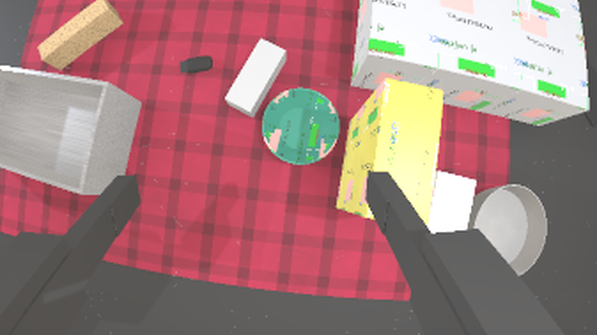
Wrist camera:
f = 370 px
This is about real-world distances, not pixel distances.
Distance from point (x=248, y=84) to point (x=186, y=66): 8.3cm
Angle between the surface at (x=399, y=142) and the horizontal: 0 degrees
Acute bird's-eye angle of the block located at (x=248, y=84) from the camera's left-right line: 61 degrees
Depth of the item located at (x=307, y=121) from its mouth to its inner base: 1.8cm
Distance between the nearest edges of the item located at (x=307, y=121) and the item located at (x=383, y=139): 1.2cm
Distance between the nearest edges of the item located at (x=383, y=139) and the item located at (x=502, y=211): 10.0cm
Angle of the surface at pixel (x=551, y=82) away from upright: 90 degrees
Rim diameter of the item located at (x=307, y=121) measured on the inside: 7.7cm
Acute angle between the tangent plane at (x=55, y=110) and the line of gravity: 90 degrees
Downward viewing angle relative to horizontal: 86 degrees
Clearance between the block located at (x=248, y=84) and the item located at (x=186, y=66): 3.8cm
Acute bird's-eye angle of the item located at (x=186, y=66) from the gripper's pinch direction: 7 degrees
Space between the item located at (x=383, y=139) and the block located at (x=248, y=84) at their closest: 9.5cm
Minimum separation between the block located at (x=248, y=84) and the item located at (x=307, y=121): 1.1cm
